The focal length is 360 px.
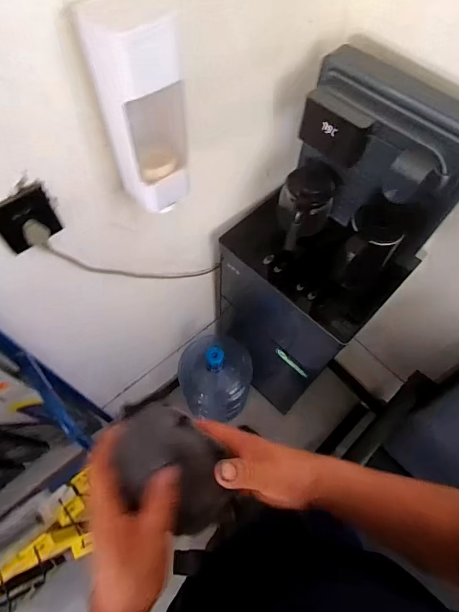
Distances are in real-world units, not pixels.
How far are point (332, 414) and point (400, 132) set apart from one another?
1147mm

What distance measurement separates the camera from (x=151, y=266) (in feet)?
2.63

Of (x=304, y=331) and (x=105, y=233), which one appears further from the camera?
(x=304, y=331)

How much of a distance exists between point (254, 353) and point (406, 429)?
0.65 metres

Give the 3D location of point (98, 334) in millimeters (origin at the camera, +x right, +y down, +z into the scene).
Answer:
(-333, 72, 924)

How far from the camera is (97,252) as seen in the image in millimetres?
654

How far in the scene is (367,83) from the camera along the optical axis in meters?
0.67

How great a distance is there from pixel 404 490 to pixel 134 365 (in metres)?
0.80

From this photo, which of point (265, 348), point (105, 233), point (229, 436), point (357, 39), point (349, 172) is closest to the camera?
point (229, 436)

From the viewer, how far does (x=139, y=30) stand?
0.38 metres

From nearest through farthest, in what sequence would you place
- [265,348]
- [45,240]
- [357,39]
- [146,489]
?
[146,489] < [45,240] < [357,39] < [265,348]

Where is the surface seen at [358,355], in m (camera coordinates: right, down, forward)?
(0.495, 0.191, 1.393)

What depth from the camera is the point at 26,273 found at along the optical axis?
2.280 feet

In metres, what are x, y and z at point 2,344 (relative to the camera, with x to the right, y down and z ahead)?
(-0.391, 0.065, 0.623)

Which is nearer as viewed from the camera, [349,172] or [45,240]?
[45,240]

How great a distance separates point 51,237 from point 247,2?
0.46 metres

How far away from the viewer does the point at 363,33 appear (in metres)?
0.70

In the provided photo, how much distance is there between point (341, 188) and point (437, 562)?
0.74 metres

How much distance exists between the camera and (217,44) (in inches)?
21.89

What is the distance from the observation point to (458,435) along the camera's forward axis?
3.193 ft

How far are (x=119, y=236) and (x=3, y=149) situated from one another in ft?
0.74

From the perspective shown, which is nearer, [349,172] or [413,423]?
[349,172]

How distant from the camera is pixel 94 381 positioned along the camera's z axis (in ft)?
3.11
